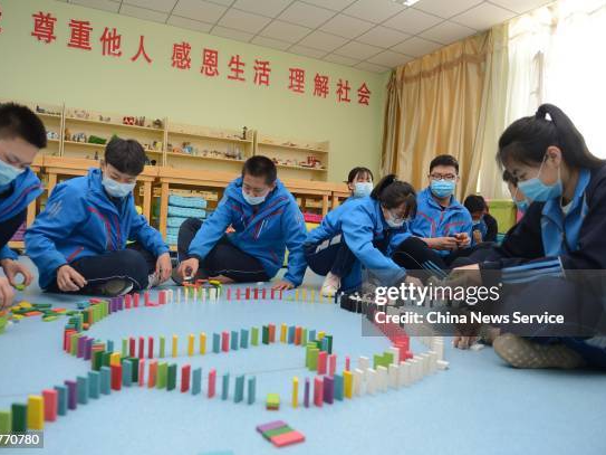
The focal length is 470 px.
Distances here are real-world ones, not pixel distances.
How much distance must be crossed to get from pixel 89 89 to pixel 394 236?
4192mm

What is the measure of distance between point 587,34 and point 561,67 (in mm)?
336

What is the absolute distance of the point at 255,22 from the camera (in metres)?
5.36

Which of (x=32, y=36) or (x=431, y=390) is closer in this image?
(x=431, y=390)

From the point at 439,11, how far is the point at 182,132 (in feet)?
10.3

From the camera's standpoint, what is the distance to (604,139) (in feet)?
13.6

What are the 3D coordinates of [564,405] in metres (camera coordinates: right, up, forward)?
(0.69, -0.47, 1.23)

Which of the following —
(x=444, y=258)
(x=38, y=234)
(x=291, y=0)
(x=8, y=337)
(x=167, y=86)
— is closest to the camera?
(x=8, y=337)

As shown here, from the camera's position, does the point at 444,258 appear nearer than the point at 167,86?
Yes

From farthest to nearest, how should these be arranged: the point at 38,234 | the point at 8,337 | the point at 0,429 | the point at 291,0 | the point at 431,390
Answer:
the point at 291,0 → the point at 38,234 → the point at 8,337 → the point at 431,390 → the point at 0,429

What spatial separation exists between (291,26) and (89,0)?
2210 millimetres

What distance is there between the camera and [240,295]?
99.2 inches

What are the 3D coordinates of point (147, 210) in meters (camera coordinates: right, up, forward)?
(-1.53, 0.17, 4.58)

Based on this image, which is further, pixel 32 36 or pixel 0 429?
pixel 32 36

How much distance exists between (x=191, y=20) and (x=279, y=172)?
7.08ft

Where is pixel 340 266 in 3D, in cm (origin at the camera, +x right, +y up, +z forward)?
(22, -23, 271)

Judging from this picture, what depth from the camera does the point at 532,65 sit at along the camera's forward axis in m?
4.77

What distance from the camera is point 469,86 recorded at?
17.9 ft

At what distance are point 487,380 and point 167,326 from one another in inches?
45.3

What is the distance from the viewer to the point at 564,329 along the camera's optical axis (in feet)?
4.71

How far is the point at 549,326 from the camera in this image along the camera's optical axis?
144cm

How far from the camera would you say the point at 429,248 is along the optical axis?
2.75m

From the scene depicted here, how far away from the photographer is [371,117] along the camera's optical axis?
694cm
